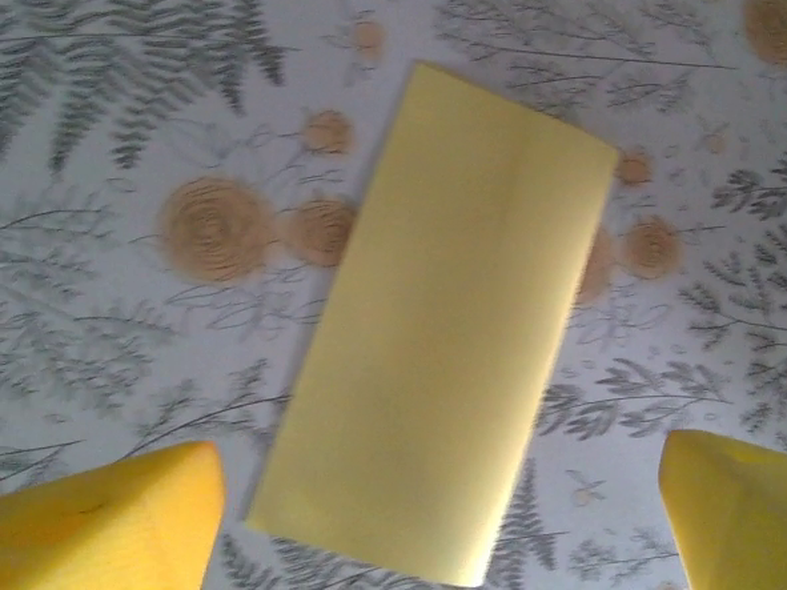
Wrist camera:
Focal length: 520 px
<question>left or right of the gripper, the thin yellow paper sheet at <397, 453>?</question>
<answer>left</answer>
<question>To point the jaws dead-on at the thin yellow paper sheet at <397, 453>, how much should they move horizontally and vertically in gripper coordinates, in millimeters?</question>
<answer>15 millimeters to the left, 84 millimeters down</answer>
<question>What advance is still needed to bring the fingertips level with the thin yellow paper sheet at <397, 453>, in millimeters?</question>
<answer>85 millimeters</answer>
